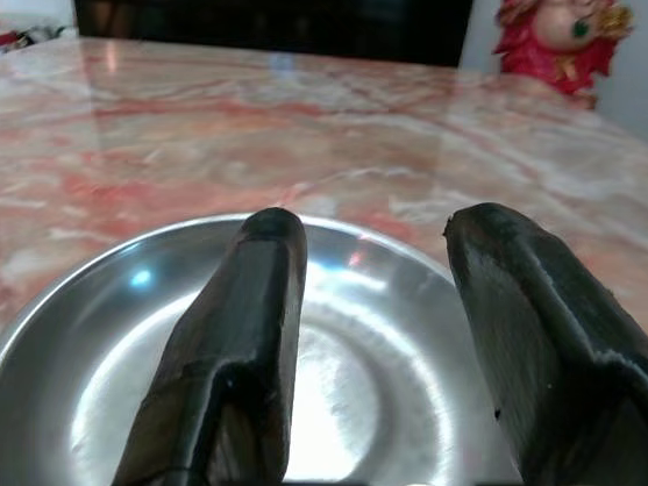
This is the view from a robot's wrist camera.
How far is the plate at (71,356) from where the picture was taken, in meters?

0.184 meters.

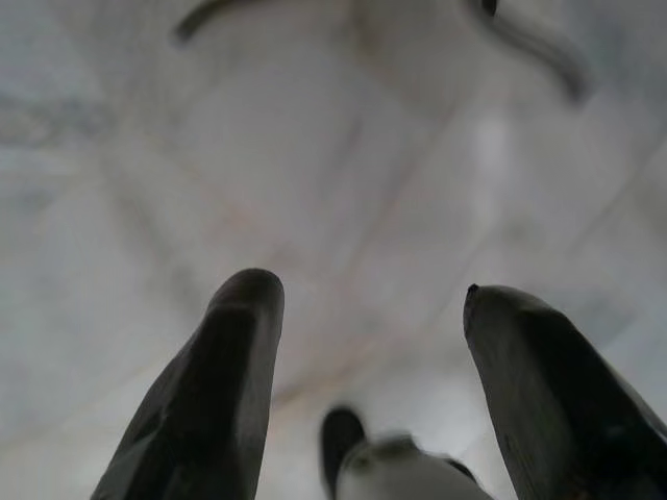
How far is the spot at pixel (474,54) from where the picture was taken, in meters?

0.839 meters.

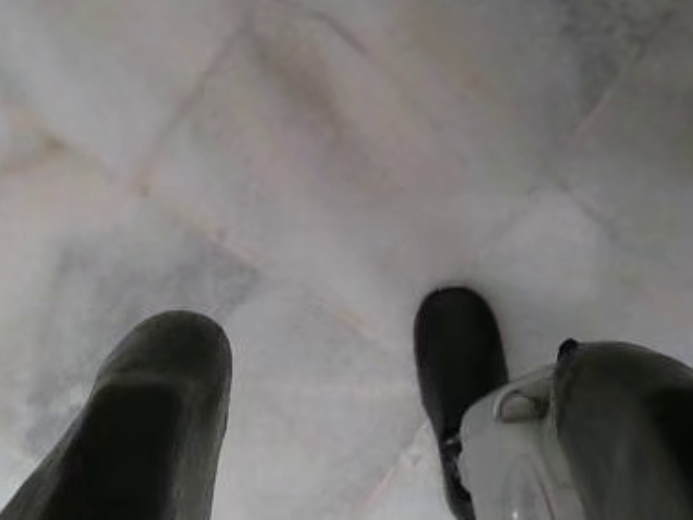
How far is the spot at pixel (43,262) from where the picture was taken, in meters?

0.667 meters.

